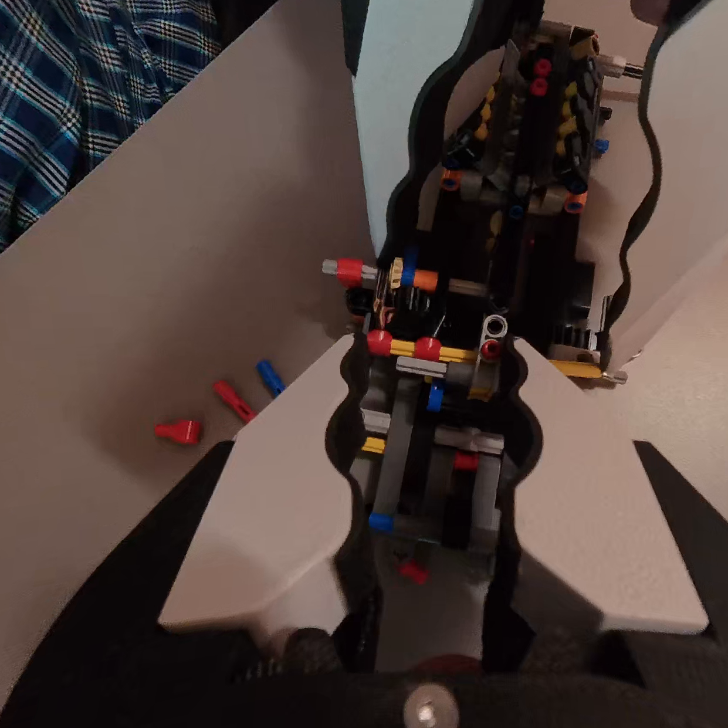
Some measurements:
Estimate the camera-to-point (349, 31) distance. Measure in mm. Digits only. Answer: 119
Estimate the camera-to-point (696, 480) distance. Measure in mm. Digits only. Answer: 148
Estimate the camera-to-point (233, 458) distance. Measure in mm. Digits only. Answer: 91
